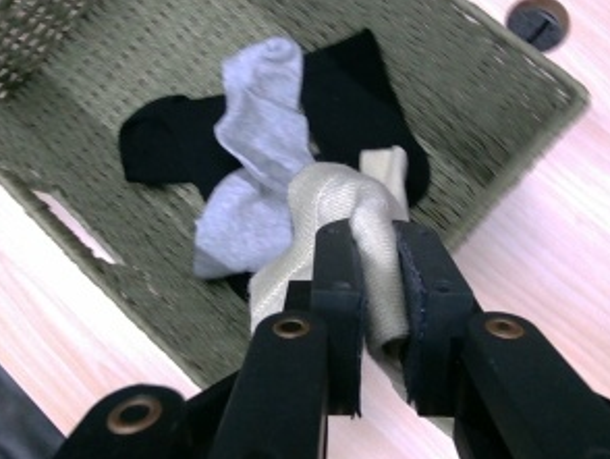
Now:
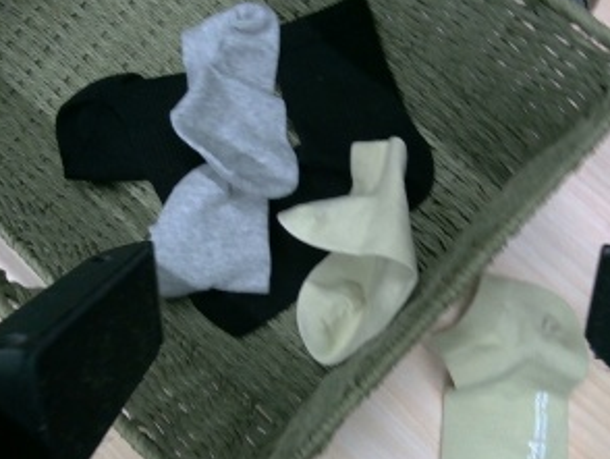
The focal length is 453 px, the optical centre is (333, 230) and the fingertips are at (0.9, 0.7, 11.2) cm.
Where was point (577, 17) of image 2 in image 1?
[530, 54]
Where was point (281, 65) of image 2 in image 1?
[303, 88]
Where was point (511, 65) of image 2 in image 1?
[489, 88]
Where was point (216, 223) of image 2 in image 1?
[250, 217]
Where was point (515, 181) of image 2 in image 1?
[494, 181]
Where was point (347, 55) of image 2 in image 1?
[358, 79]
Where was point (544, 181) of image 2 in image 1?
[506, 177]
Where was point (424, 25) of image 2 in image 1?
[420, 56]
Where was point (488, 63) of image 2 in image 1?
[472, 87]
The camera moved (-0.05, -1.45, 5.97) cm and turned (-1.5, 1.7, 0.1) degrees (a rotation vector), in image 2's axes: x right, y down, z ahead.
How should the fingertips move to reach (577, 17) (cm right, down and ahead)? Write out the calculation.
Same point in image 1: (530, 54)
Lens distortion: small
Corrected for the turn = (530, 54) rotated by (1.5, -1.7, -0.1) degrees = (516, 42)
Disparity in x = 516 − 577 = -61 px
Pixels from centre = 516 − 333 = 183 px
Depth = (focal length × move right − pixels from centre × move ahead) ÷ disparity = (453 × (-0.05) − 183 × 5.97) ÷ (-61) = (-22.65 − 1092.51) ÷ (-61) = -1115.16 ÷ (-61) = 18.3 cm
Right of the camera = (x − centre x) × depth ÷ focal length = (577 − 333) × 18.3 ÷ 453 = 9.9 cm
Down from the camera = (y − centre y) × depth ÷ focal length = (17 − 230) × 18.3 ÷ 453 = -8.6 cm
From the fingertips = (right, down, depth) − fingertips = (9.9, -8.6, 18.3) − (0.9, 0.7, 11.2) = (9.0, -9.3, 7.1) cm
Between the fingers? no
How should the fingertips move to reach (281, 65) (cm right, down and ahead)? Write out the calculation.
Same point in image 1: (303, 88)
Lens distortion: small, but there's too little parallax to triangulate reliably
Depth by eye ≈ 30.1 cm
Right of the camera = (x − centre x) × depth ÷ focal length = (281 − 333) × 30.1 ÷ 453 = -3.5 cm
Down from the camera = (y − centre y) × depth ÷ focal length = (65 − 230) × 30.1 ÷ 453 = -11.0 cm
From the fingertips = (right, down, depth) − fingertips = (-3.5, -11.0, 30.1) − (0.9, 0.7, 11.2) = (-4.4, -11.7, 18.9) cm
Between the fingers? no
